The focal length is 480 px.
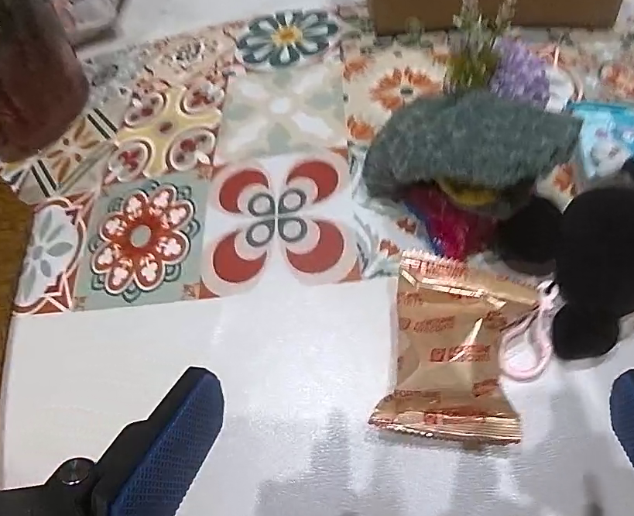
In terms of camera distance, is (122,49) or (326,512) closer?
(326,512)

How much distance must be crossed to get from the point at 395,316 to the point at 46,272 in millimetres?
239

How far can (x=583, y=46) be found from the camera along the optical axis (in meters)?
0.337

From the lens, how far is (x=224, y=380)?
23.8 cm

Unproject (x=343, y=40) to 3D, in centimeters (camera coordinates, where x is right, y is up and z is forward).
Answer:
(1.6, 18.2, 37.4)

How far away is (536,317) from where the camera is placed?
0.224 meters

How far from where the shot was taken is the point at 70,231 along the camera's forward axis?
0.311m

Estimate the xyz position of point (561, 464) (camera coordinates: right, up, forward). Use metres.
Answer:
(0.108, -0.098, 0.185)

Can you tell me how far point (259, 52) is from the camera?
1.253ft

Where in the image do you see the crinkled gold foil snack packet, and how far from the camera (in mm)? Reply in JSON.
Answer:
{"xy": [451, 351], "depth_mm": 190}

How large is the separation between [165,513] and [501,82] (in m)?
0.271

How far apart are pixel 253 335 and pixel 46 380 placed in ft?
0.460

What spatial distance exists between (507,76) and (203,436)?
253 millimetres

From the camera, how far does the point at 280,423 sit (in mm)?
221

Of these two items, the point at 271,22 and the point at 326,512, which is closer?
the point at 326,512

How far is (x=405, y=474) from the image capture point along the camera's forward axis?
0.199 meters

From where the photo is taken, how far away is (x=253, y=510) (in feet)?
0.660

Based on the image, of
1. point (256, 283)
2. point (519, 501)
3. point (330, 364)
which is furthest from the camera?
point (256, 283)
